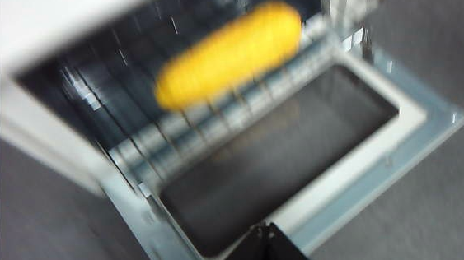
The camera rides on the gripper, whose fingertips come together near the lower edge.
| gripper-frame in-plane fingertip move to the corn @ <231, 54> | Left 2.9 centimeters, then up 4.5 centimeters. |
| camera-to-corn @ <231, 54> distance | 29.8 centimeters. |
